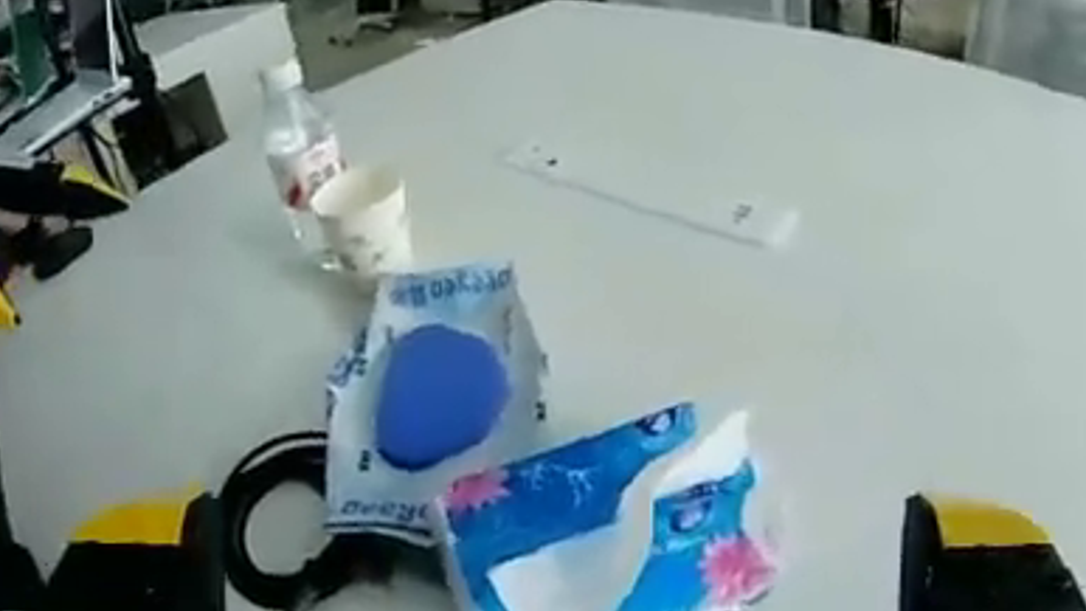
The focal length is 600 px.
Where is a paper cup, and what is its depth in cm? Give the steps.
Position in the image: (364, 212)
Edges: (322, 228), (406, 216)
Size in pixels = √((406 − 322)² + (228 − 216)²) = 85 px
Actual size ≈ 6.3 cm
Distance from the camera = focal length × actual size / size in pixels = 600 × 6.3 / 85 = 44.5 cm
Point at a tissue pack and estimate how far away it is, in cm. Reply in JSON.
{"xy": [595, 550], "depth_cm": 20.0}
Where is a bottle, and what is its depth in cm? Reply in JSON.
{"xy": [302, 142], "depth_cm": 43.1}
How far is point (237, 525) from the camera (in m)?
0.29
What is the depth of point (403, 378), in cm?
35.4
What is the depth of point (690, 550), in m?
0.23
